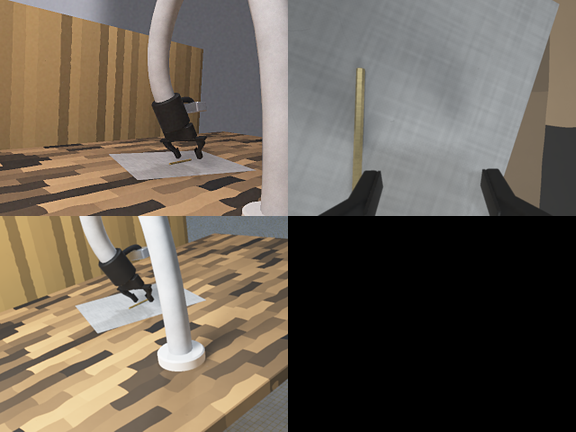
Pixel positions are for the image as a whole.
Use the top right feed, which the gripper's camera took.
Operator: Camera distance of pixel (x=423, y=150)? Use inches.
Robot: 4.9 in
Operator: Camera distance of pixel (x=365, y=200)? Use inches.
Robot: 3.3 in
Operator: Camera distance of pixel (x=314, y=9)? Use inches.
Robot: 4.5 in
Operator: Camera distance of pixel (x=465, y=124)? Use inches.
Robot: 5.1 in
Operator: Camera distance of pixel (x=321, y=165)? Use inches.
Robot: 4.4 in
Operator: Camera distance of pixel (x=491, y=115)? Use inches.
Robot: 5.3 in
